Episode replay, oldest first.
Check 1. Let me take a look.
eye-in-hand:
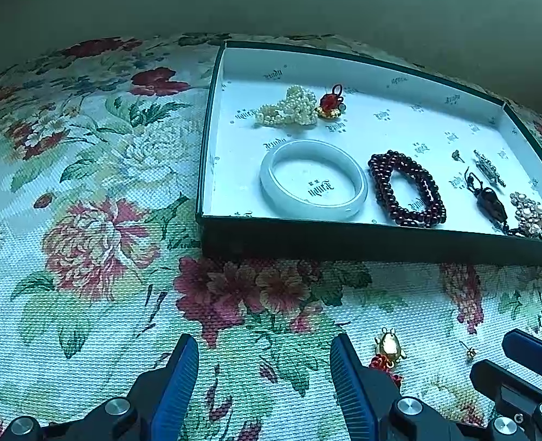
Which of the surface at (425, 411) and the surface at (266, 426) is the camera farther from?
surface at (266, 426)

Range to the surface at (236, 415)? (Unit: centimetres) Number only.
12.6

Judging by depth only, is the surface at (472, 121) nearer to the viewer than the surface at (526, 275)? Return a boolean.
false

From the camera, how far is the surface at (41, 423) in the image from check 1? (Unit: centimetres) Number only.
10.5

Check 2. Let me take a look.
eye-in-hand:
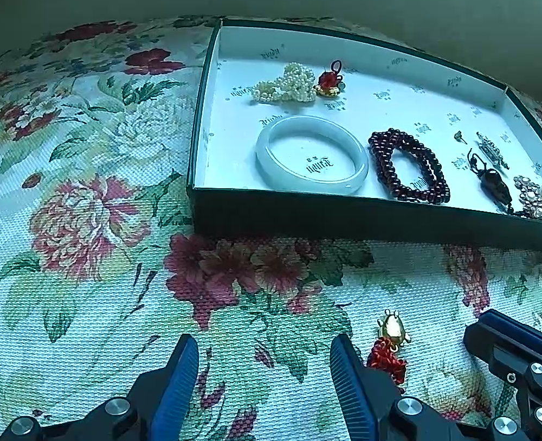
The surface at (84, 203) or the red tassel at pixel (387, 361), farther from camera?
surface at (84, 203)

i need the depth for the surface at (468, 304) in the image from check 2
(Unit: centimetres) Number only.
16.2

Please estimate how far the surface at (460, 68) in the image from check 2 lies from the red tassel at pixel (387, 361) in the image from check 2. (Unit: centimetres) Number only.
32.4

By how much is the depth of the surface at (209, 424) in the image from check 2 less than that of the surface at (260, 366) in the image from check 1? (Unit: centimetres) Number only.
2.9

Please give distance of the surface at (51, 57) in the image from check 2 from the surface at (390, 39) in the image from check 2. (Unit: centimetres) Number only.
44.0

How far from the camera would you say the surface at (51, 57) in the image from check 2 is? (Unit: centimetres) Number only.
30.9

